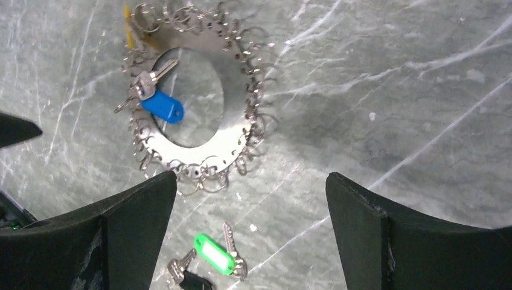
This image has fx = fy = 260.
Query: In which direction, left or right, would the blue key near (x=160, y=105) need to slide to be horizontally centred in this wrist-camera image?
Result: right
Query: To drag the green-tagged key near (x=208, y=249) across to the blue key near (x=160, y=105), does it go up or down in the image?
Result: up
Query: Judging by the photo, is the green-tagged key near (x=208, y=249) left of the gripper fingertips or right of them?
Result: left
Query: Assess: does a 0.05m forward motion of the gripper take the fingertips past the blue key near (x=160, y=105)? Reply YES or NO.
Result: NO
